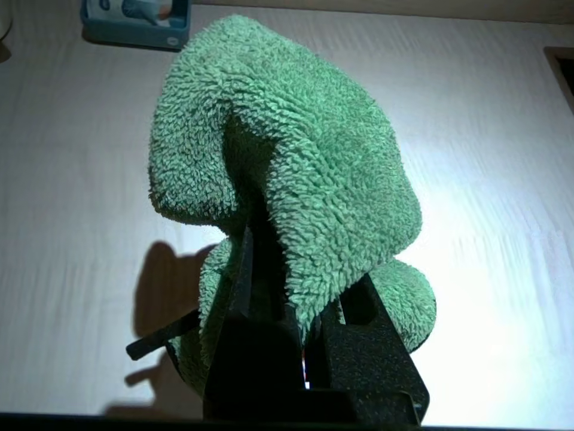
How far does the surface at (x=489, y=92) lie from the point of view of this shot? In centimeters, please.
~53.8 cm
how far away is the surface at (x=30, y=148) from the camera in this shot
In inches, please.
~14.6 in
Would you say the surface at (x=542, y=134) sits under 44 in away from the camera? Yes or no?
Yes
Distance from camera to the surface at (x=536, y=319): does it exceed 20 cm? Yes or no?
Yes
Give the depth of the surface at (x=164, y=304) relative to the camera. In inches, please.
~13.6 in
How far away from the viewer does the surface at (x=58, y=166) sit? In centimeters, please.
~37.1 cm
